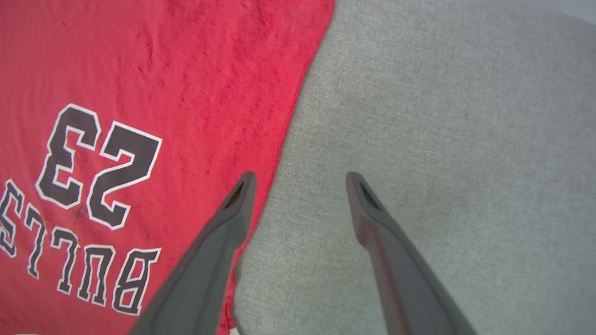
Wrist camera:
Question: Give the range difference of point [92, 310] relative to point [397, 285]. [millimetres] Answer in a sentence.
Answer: Measured from the camera, point [92, 310] sits behind point [397, 285] by 123 mm.

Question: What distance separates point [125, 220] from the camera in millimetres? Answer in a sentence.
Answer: The distance from the camera to point [125, 220] is 176 mm.

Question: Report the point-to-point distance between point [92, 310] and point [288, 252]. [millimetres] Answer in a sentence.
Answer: Measured in 3D, the distance from point [92, 310] to point [288, 252] is 179 mm.

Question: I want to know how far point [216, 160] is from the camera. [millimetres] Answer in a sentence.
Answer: In camera coordinates, point [216, 160] has a depth of 173 mm.

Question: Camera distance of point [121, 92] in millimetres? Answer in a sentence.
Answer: Point [121, 92] has a depth from the camera of 172 mm.

